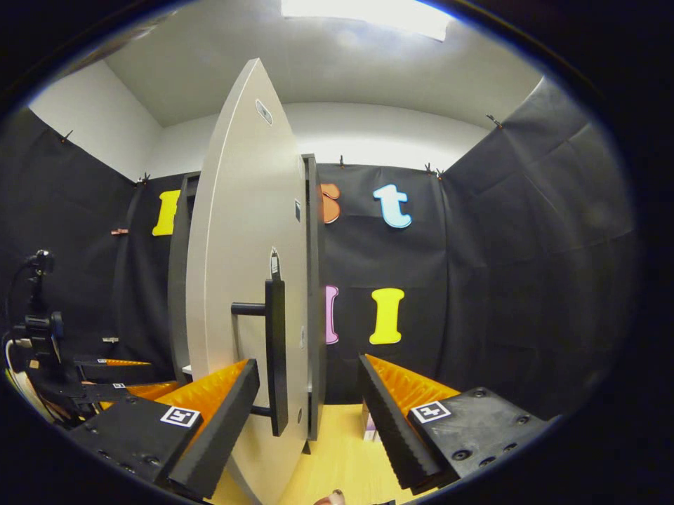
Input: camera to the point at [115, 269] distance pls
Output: It's roughly 74.7 centimeters from the lens.
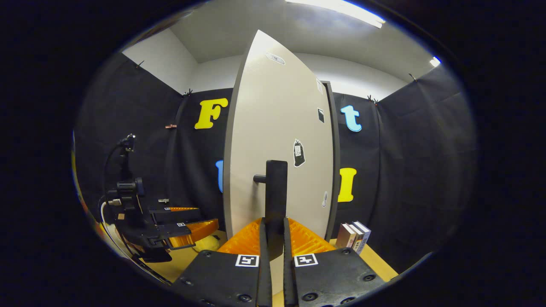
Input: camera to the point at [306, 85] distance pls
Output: It's roughly 28.2 centimeters from the lens.
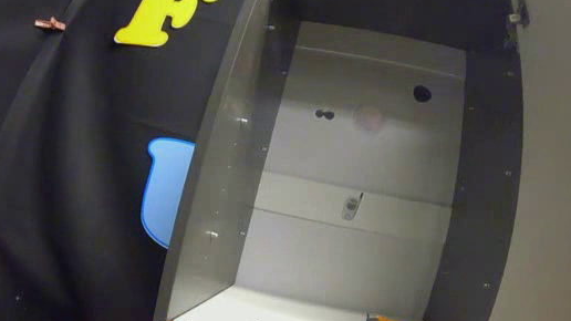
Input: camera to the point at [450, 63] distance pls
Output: It's roughly 65.5 centimeters from the lens.
